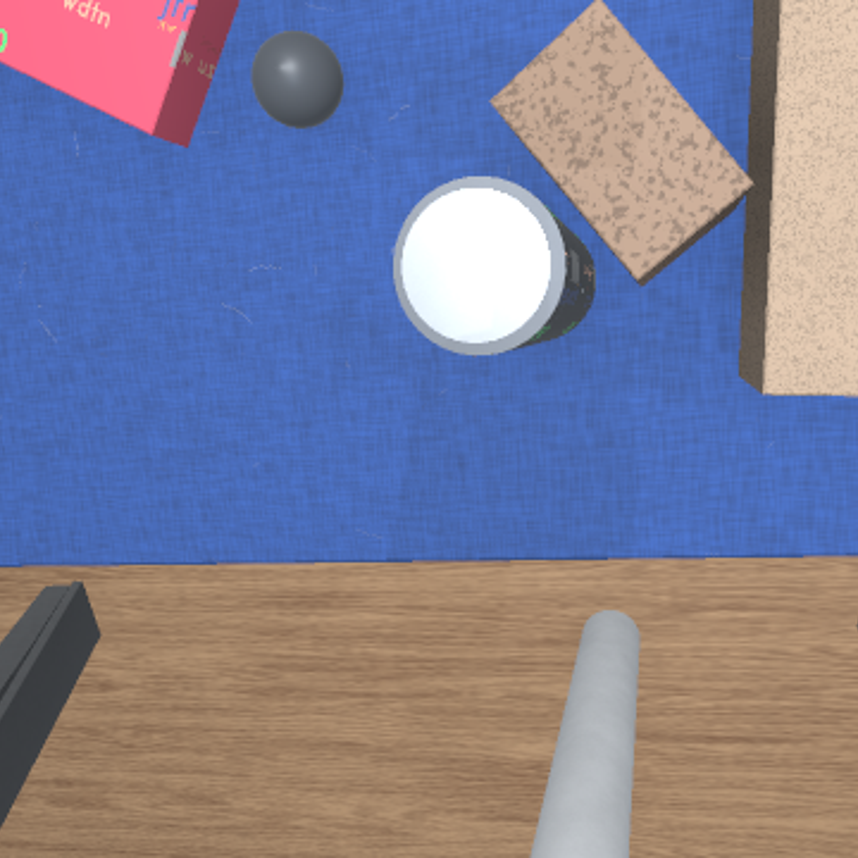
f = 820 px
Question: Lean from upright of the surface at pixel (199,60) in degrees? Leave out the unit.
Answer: 0

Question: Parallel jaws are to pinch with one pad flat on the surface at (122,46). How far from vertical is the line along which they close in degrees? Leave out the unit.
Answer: 0

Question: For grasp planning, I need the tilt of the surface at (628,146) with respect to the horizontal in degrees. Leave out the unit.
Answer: 0

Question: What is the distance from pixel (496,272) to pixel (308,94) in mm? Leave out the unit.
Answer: 163

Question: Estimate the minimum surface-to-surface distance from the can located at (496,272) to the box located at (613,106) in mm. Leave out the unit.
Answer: 7

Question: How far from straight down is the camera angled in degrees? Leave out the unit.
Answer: 18

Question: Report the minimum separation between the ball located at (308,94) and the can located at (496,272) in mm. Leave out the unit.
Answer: 91

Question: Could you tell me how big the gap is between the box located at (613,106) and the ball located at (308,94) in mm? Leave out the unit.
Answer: 82

